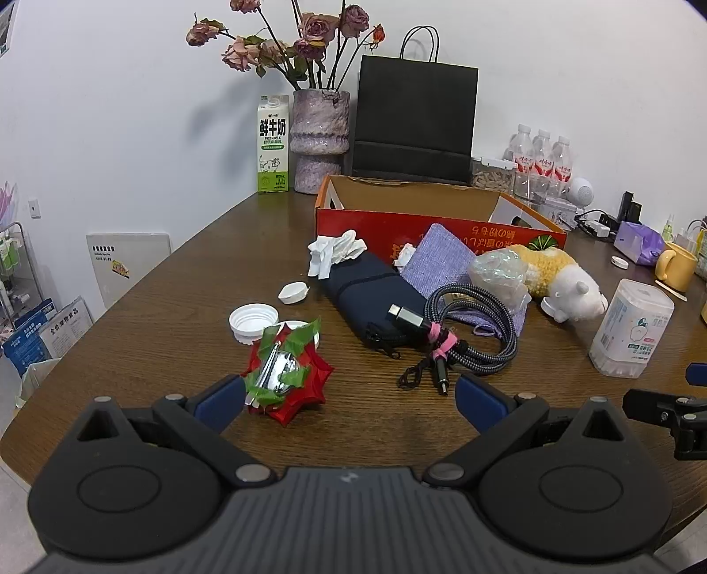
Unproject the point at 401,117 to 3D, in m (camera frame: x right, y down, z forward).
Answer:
(0.109, -0.381, 0.628)

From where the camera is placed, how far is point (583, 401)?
0.698 feet

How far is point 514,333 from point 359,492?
259 mm

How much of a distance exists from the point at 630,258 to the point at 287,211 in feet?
2.476

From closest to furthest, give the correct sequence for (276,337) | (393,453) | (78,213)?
1. (393,453)
2. (276,337)
3. (78,213)

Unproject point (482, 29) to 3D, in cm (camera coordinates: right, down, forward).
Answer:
(32.5, -65.8, 57.0)

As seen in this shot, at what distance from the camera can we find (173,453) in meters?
0.059

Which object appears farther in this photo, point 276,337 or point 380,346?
point 380,346

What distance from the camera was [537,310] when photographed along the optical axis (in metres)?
0.334

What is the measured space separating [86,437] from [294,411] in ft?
0.464

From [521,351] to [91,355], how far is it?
1.287 feet

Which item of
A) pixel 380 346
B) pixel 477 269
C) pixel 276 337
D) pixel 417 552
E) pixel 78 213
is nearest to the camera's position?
pixel 417 552

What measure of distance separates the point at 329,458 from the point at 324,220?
0.845 feet

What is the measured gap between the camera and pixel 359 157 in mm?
676

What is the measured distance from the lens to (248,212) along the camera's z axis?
0.592 meters

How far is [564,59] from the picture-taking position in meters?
0.564

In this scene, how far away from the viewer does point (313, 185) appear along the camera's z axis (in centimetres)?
71.6

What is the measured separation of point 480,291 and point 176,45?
0.999 metres

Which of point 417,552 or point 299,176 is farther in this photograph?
point 299,176

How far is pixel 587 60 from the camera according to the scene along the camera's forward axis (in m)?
0.546

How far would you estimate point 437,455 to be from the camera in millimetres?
181

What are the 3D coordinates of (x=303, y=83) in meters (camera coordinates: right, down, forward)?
(-0.106, -0.475, 0.624)

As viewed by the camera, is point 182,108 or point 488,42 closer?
point 488,42
